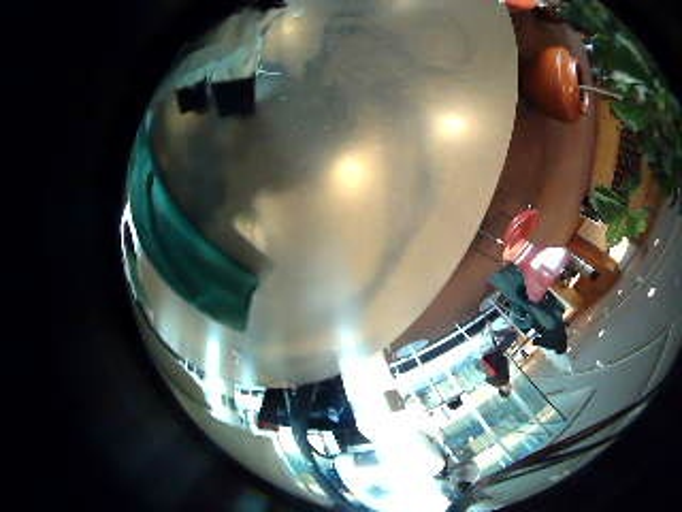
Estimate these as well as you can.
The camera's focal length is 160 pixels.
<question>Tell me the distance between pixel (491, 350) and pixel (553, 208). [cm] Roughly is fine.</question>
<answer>258 cm.</answer>
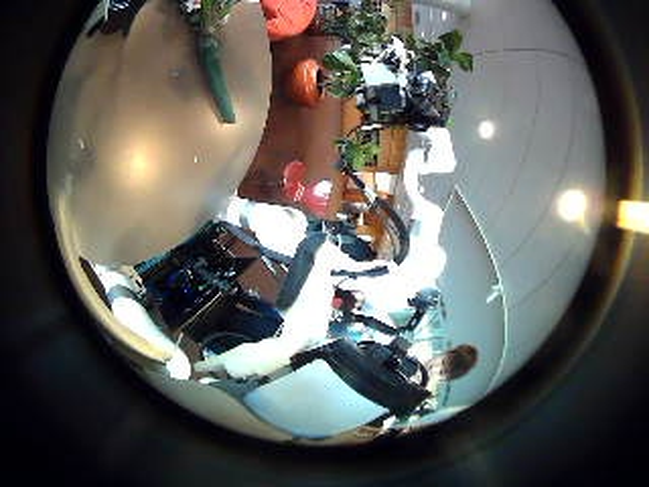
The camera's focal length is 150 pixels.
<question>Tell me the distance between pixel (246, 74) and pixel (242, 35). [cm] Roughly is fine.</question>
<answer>14 cm.</answer>
